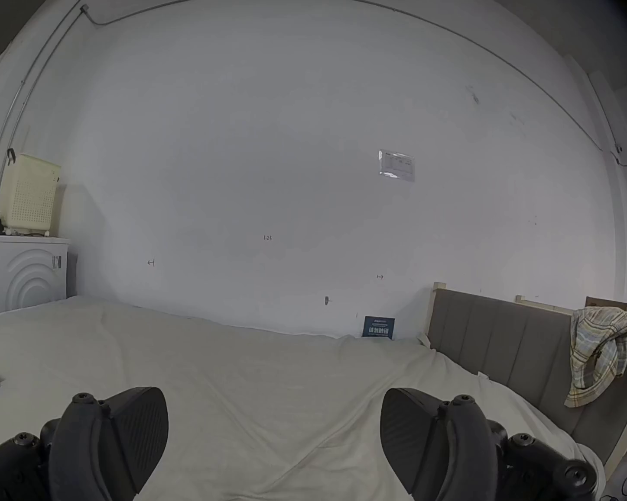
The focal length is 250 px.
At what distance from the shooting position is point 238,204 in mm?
1233

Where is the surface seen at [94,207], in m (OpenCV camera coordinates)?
(-1.364, -0.322, 1.130)

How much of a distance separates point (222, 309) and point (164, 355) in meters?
0.582

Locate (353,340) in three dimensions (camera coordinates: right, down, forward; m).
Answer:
(0.206, 0.434, 1.144)

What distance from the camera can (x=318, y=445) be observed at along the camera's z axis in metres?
0.374

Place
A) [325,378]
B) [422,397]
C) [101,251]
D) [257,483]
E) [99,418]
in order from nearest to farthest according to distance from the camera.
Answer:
[99,418]
[422,397]
[257,483]
[325,378]
[101,251]

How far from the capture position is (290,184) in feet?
4.163

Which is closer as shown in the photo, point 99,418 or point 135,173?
point 99,418

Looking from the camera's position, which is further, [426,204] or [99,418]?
[426,204]

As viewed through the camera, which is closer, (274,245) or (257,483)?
(257,483)

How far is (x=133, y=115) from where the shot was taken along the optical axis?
1.187 metres

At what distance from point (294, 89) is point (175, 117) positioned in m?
0.740

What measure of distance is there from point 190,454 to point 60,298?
4.681ft

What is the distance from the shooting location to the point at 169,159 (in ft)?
3.946

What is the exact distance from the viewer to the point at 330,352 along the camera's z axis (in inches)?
36.44

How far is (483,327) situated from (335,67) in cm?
164.8

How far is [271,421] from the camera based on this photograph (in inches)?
16.95

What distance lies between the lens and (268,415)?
44.8 cm

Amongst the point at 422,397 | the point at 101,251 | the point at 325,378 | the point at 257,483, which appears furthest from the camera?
the point at 101,251

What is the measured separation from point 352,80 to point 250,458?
183.0 centimetres

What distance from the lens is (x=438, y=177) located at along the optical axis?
1.375 m

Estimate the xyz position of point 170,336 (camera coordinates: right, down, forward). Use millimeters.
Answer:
(-528, 317, 767)

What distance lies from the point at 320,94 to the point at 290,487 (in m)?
1.695
